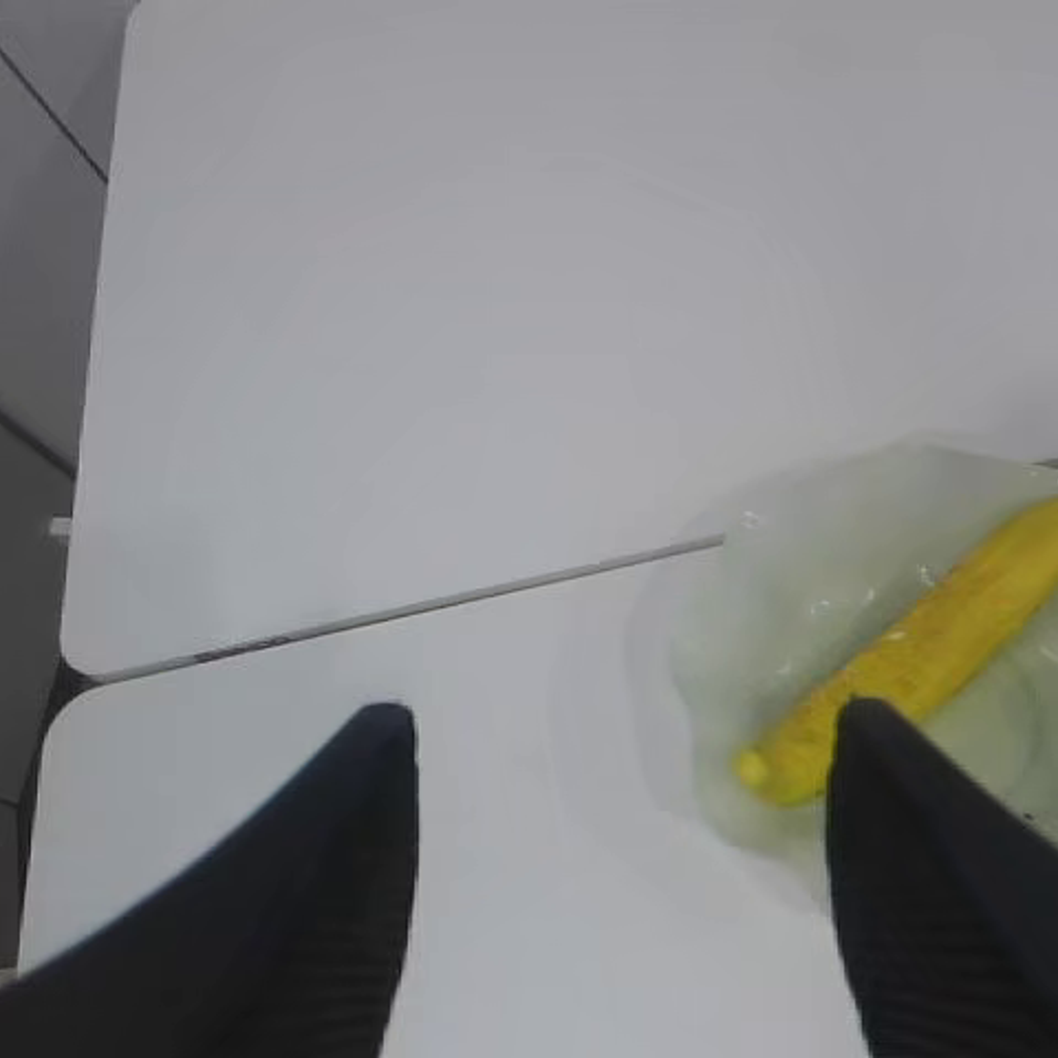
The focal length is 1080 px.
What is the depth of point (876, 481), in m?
0.495
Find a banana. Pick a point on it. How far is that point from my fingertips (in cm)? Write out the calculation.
Where the fingertips would meet: pixel (625, 812), depth: about 12.0 cm
Banana: pixel (955, 629), depth: about 46.3 cm
Forward = object depth - fingertip depth = 46.3 - 12.0 = 34.3 cm
Right of the fingertips: about 14.9 cm
Down from the fingertips: about 2.3 cm
Straight-line distance = sqrt(forward^2 + right^2 + down^2) = sqrt(34.3^2 + 14.9^2 + 2.3^2) = 37.5 cm
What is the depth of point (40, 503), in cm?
142.9
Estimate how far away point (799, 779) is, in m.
0.434
